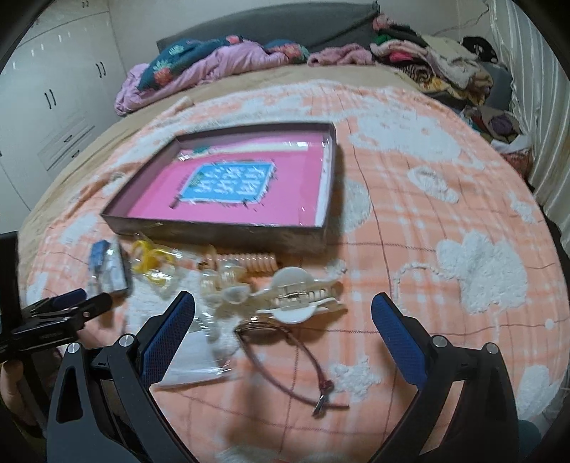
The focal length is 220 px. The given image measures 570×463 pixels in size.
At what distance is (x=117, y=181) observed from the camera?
0.371m

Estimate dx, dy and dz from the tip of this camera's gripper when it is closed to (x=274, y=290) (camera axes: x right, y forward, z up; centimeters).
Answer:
(-0.7, 2.4, -0.4)

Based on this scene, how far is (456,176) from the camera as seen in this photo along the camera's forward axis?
0.783ft

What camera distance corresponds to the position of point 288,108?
0.476m

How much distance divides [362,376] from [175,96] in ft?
5.116

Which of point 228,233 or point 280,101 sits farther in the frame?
point 280,101

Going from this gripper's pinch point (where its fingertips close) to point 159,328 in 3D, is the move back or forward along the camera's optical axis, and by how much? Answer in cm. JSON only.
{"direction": "back", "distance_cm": 5.2}

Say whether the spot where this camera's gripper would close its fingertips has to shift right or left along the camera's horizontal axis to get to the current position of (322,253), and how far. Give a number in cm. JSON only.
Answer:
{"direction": "right", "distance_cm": 3.3}

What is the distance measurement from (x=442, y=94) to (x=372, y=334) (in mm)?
1661

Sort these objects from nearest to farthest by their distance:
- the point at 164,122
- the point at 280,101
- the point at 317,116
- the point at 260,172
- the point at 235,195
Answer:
1. the point at 235,195
2. the point at 260,172
3. the point at 317,116
4. the point at 280,101
5. the point at 164,122

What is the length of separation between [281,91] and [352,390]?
747mm

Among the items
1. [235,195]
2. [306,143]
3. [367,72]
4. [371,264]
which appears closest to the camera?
[371,264]

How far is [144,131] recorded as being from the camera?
1.901ft

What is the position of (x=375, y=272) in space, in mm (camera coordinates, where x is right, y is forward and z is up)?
(80, 175, -33)

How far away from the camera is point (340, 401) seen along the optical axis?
117 millimetres

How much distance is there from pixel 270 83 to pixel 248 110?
39.3 centimetres

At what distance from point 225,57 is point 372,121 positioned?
1275 mm

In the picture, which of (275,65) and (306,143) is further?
(275,65)

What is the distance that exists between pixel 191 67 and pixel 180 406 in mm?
1691

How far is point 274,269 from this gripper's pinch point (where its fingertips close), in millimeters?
62

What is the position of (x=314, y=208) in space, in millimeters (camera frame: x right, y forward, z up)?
(34, 236, 28)

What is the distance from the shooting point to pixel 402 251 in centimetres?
18.1

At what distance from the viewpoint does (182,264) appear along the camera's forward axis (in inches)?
8.41

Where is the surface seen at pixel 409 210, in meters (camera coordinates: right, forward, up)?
(0.137, 0.209, 0.025)

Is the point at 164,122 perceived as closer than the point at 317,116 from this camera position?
No

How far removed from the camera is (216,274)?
0.178 m

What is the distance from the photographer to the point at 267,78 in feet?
2.851
